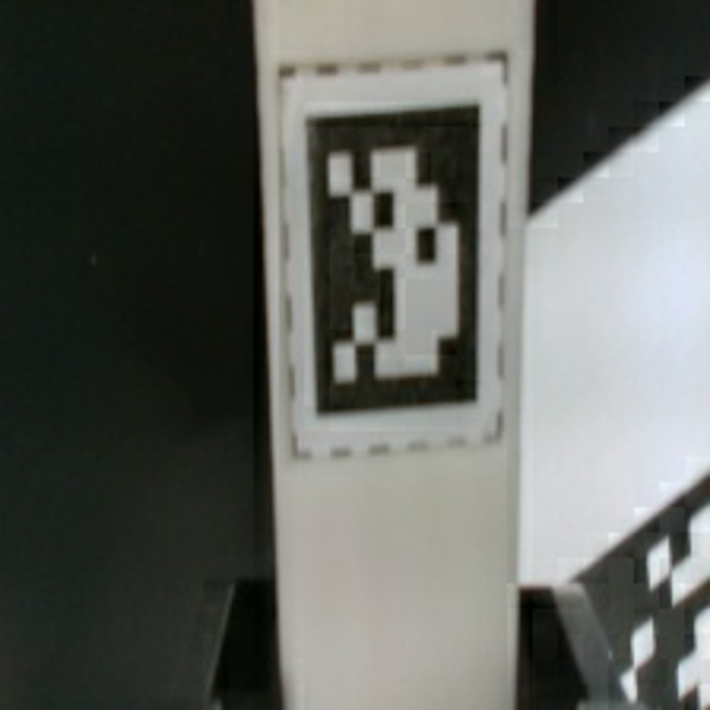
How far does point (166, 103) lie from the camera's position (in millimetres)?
90

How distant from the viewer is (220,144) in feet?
0.305

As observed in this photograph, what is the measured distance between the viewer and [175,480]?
10.2 cm

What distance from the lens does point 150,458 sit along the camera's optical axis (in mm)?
100

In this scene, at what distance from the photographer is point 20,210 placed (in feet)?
0.291

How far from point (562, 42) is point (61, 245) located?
0.098 metres

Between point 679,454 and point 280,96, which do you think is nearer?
point 280,96

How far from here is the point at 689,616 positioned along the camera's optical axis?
0.134 metres

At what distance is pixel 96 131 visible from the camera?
89 millimetres

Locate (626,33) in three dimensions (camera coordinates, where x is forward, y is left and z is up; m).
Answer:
(0.103, -0.055, 0.037)

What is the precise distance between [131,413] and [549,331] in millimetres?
88

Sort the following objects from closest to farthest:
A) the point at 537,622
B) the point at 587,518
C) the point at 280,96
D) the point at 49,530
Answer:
the point at 280,96 → the point at 537,622 → the point at 49,530 → the point at 587,518

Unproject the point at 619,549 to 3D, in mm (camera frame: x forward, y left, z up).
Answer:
(125, -64, -28)

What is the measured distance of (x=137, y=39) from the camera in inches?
3.46

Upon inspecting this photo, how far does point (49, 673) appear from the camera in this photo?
10.3 centimetres

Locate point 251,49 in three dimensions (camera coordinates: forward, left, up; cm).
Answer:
(9.1, 2.0, 3.1)

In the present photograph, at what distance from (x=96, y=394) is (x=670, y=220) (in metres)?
0.122

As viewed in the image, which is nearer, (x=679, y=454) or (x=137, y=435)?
(x=137, y=435)

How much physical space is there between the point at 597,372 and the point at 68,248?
0.111m

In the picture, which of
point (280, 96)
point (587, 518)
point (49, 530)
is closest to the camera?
point (280, 96)

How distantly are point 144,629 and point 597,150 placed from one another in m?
0.111

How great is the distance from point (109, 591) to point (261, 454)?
3.4 centimetres

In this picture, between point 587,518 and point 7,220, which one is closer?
point 7,220
